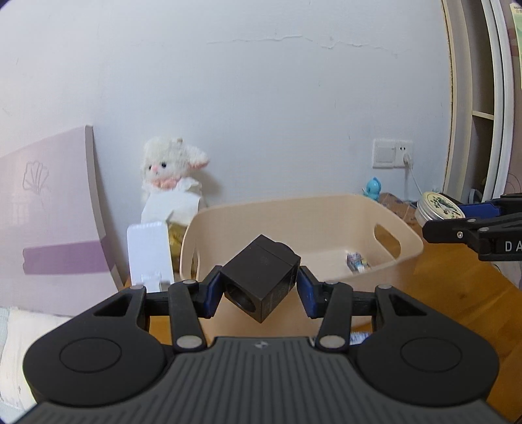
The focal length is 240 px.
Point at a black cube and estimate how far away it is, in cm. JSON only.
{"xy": [261, 277], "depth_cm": 12.9}
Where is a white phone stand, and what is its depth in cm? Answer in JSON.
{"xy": [148, 251], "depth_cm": 32.4}
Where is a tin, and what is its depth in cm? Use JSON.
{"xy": [440, 207], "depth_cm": 16.6}
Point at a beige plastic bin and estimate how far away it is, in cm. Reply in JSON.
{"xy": [404, 237], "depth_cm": 29.9}
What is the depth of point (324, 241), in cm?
44.1
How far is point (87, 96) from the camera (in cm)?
46.0
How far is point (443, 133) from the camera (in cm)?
69.1
